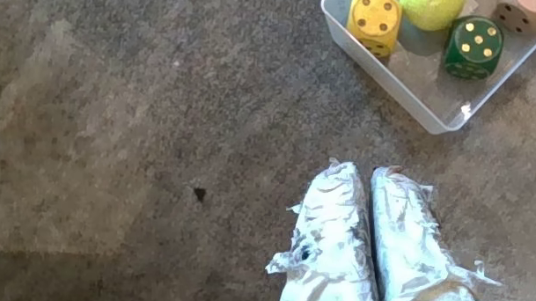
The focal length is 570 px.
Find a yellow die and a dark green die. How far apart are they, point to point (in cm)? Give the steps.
Yellow die: at (374, 9), depth ~ 55.7 cm
Dark green die: at (473, 55), depth ~ 55.5 cm
Gap in the image plane ~ 10.7 cm
Depth gap = 55.7 - 55.5 = 0.2 cm
Total distance = sqrt(gap in the image plane**2 + depth gap**2) = sqrt(10.7**2 + 0.2**2) = 10.7 cm
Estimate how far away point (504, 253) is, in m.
0.596
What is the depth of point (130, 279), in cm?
59.1
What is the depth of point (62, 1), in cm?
61.3
